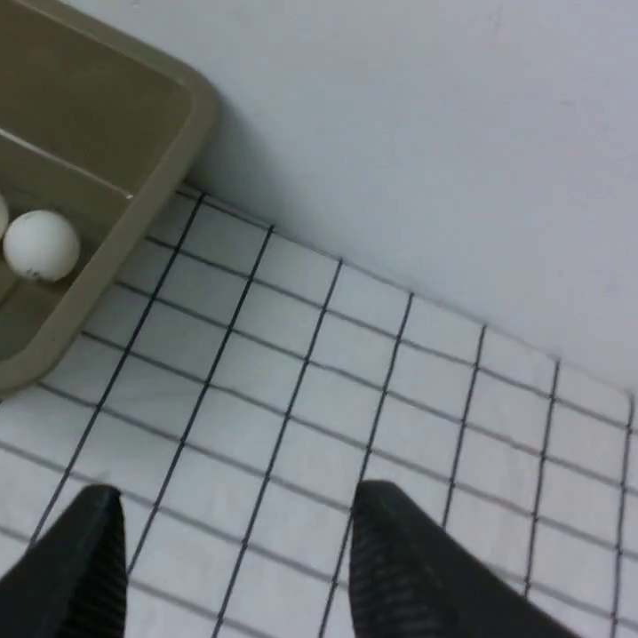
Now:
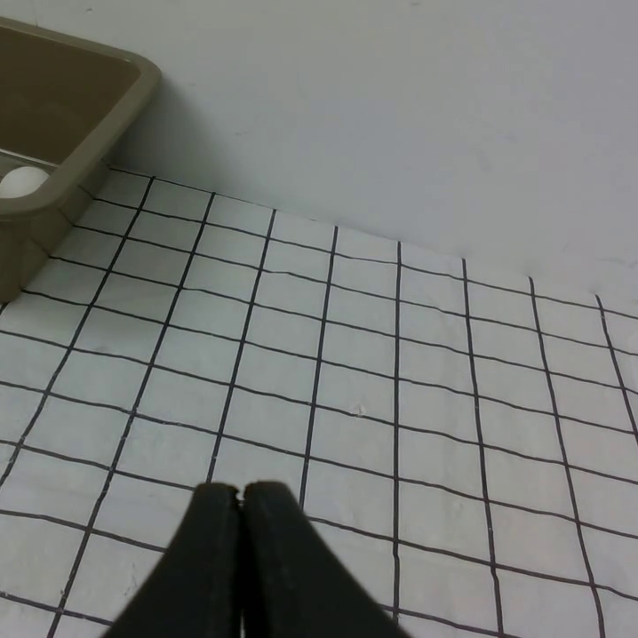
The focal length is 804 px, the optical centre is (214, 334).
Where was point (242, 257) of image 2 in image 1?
[287, 339]
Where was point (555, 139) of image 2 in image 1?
out of view
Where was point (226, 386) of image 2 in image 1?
[237, 544]
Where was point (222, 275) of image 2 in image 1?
[259, 368]
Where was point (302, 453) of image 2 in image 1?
out of view
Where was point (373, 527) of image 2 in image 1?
out of view
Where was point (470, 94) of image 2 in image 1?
[616, 211]
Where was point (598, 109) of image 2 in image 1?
out of view
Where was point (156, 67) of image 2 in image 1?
[215, 89]
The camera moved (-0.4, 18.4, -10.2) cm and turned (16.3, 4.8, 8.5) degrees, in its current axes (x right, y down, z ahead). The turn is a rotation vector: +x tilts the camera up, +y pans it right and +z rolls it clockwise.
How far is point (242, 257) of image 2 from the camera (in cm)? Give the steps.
In image 1: (287, 339)
Lens distortion: small
Without the rotation = (287, 339) rotated by (-16.3, -4.8, -8.5) degrees = (238, 567)
Disparity in y = 567 - 257 = 310 px
Pixels from centre = 567 - 334 = 233 px
Depth = (focal length * move down - pixels from centre * move ahead) / disparity = (804 * 18.4 - 233 * (-10.2)) / 310 = (14793.6 - (-2376.6)) / 310 = 17170.2 / 310 = 55.4 cm
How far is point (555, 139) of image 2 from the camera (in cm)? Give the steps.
In image 1: out of view, so can't triangulate
Depth ~ 52.5 cm
